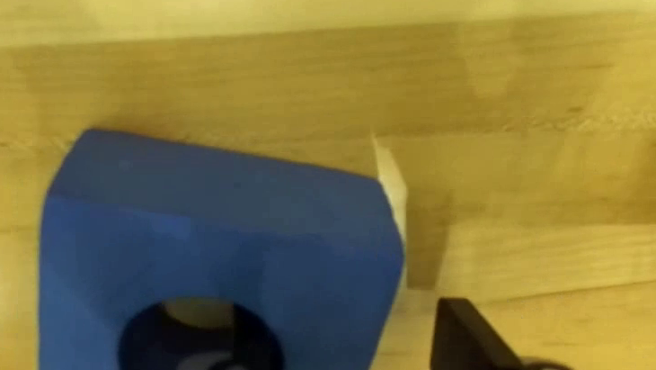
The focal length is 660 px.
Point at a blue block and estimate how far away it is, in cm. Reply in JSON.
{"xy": [220, 259], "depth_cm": 13.5}
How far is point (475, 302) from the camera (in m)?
0.18
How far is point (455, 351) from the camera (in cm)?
15.3
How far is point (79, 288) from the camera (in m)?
0.14
